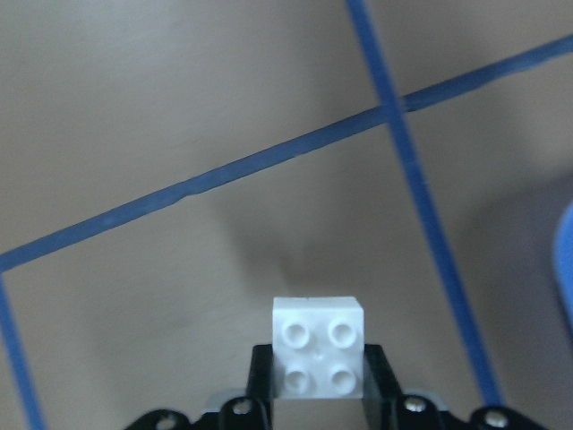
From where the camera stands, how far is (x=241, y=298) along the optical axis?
236 millimetres

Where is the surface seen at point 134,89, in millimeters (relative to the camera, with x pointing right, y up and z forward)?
(-91, 73, 241)

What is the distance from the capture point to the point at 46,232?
9.57 inches

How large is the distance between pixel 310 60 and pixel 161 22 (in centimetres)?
9.0

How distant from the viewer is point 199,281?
0.779 feet

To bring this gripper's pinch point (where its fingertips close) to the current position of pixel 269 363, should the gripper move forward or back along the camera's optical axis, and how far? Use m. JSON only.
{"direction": "back", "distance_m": 0.019}

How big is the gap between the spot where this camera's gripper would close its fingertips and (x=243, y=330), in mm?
84

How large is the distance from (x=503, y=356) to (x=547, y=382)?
0.090 ft

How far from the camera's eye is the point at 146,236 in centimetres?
24.0

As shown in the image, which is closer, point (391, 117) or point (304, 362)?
point (304, 362)

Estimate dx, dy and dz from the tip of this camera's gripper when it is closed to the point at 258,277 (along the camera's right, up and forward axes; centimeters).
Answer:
(-3.0, 2.3, 7.5)

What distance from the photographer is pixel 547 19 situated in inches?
9.02

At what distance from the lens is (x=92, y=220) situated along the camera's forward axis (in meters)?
0.24

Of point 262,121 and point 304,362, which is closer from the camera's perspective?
point 304,362

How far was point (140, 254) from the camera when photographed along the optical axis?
0.786 ft

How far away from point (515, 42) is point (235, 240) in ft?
0.63

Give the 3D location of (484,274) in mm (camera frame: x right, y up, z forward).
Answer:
(106, -33, 226)

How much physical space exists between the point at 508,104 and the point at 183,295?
211mm

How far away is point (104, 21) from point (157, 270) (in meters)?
0.15

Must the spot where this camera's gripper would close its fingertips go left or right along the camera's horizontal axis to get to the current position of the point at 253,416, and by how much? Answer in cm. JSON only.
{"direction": "left", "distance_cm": 2.1}

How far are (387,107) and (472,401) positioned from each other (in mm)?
168

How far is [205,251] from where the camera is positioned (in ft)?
0.78

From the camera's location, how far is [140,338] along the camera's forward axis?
0.783 feet

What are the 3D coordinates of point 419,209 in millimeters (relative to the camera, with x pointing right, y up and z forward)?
(71, 3, 227)
